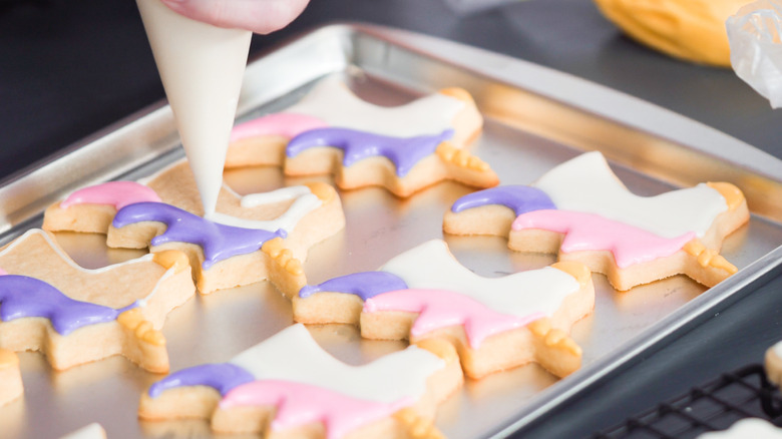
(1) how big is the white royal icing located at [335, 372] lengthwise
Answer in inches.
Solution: 2.2
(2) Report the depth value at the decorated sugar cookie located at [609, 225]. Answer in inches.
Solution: 18.7
